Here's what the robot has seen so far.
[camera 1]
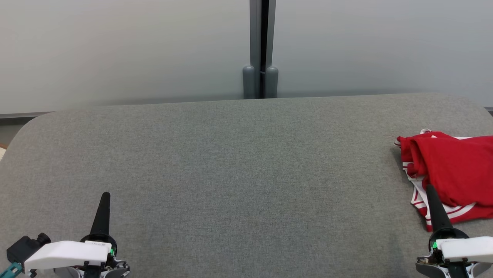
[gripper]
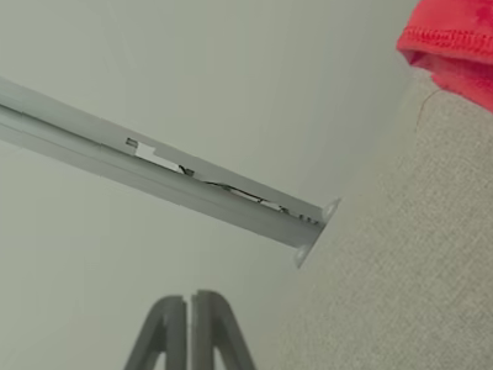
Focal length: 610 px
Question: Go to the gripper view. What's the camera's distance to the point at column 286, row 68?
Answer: Roughly 71.1 cm.

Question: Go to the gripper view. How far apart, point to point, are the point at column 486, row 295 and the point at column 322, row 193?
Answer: Roughly 52.9 cm.

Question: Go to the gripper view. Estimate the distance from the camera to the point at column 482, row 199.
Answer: Roughly 28.0 cm.

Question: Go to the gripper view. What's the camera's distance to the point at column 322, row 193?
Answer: Roughly 77.7 cm.

